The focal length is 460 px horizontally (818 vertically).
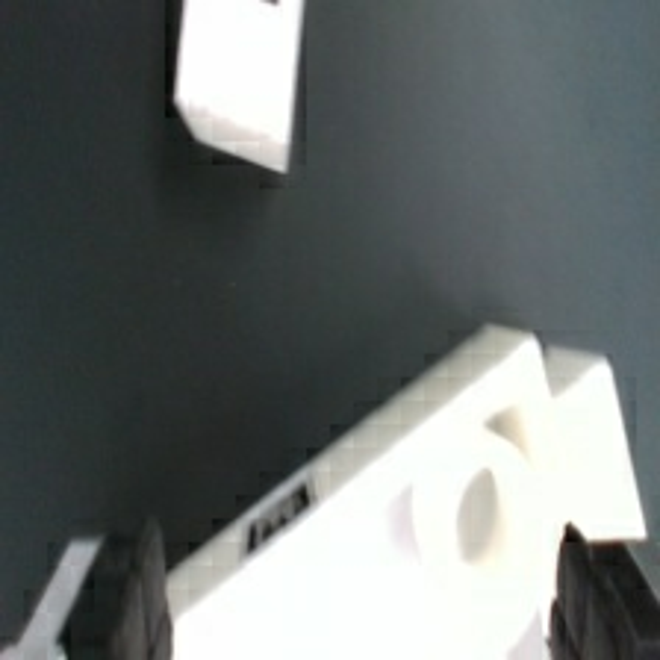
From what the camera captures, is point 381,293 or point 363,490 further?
point 381,293

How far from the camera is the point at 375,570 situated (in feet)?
0.531

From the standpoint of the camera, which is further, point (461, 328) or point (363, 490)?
point (461, 328)

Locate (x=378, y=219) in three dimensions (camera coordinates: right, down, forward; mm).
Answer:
(15, -20, 160)

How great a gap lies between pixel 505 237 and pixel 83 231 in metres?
0.141

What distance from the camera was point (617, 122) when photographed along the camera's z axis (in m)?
0.169

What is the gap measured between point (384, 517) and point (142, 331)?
0.088 m

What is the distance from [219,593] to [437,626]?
0.079 m

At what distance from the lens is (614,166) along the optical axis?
16.9 centimetres

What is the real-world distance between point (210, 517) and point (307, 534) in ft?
0.138

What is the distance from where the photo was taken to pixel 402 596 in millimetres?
163

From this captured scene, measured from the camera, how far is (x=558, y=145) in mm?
167

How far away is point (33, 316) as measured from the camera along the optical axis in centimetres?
14.7

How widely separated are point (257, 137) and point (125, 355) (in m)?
0.062

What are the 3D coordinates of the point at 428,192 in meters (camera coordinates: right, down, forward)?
(0.033, -0.026, 0.162)

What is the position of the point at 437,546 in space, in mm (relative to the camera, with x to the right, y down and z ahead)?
(31, 37, 139)

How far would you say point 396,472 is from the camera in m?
0.131

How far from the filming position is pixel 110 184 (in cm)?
15.0

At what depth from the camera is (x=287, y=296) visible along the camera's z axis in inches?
6.16

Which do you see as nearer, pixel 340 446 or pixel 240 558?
pixel 240 558
